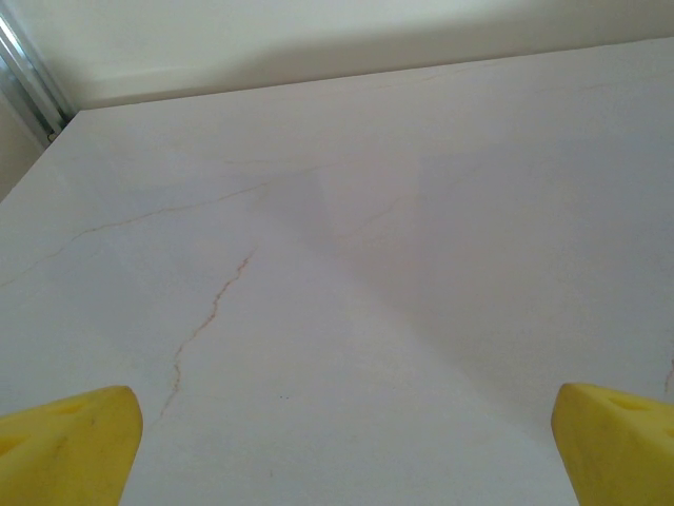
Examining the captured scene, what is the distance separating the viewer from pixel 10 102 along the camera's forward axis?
408 mm

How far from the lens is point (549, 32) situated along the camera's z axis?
40.0cm

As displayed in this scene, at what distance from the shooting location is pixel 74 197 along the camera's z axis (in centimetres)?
30.8

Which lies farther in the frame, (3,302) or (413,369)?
(3,302)

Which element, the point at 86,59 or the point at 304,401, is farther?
the point at 86,59

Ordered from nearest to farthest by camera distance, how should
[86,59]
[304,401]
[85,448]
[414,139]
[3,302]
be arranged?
1. [85,448]
2. [304,401]
3. [3,302]
4. [414,139]
5. [86,59]

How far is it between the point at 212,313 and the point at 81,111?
331 mm

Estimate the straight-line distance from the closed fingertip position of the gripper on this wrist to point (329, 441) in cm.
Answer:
8.2

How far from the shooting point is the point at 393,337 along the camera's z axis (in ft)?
0.633

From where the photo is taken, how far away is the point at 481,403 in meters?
0.167

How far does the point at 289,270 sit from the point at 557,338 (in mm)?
136

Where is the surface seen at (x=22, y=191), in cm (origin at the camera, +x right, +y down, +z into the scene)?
(-24.9, -4.7, 32.4)

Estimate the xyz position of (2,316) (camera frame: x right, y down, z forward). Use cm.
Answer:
(-19.0, 3.8, 23.3)

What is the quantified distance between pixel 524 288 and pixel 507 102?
0.186 m

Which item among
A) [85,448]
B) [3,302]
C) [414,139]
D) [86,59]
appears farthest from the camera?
[86,59]

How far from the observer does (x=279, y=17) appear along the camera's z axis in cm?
39.2

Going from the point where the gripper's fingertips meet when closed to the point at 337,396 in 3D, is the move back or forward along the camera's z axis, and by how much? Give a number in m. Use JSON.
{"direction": "forward", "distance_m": 0.083}

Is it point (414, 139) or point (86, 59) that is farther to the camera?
point (86, 59)

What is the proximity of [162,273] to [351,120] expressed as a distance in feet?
0.619

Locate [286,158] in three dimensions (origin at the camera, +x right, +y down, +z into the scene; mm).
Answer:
(-38, -68, 308)

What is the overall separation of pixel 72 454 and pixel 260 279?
156mm

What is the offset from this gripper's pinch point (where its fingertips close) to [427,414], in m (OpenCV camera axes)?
(0.034, 0.032, 0.073)

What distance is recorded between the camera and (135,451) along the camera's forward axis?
9.4 centimetres

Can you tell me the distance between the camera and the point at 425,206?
0.253m

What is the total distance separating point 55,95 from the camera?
17.18 inches

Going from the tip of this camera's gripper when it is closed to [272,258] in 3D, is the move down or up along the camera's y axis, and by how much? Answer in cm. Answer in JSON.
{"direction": "up", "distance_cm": 3.0}

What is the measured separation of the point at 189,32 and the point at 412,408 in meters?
0.403
